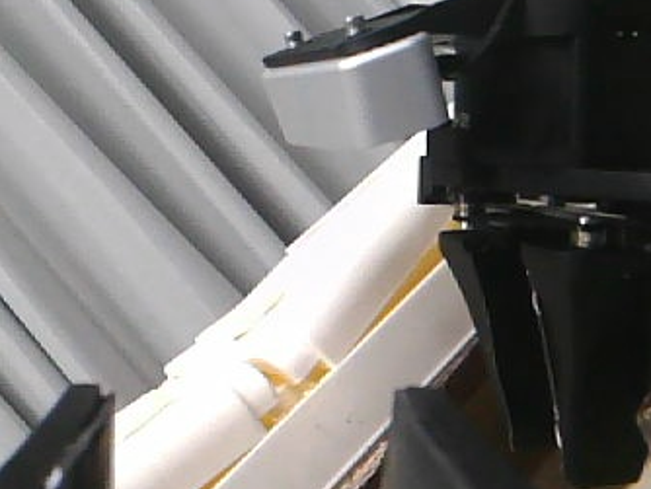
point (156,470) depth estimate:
31 centimeters
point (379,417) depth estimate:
34 centimeters
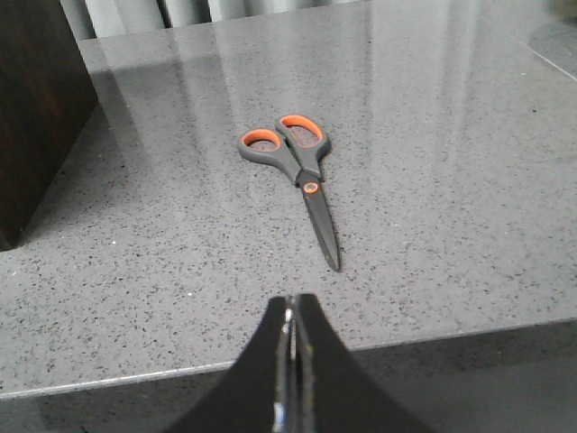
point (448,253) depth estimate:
28 centimeters
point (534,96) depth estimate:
43 centimeters
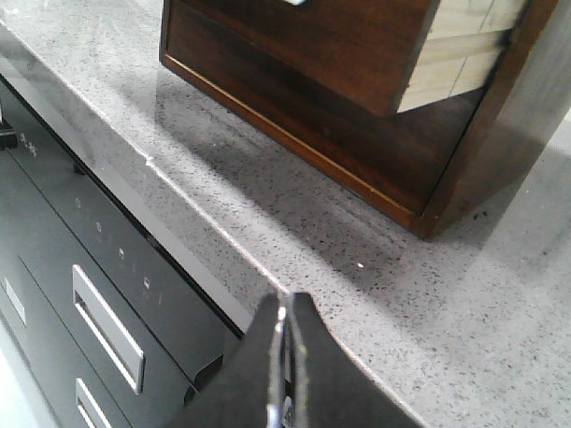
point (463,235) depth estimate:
36 centimeters
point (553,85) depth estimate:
35 centimeters
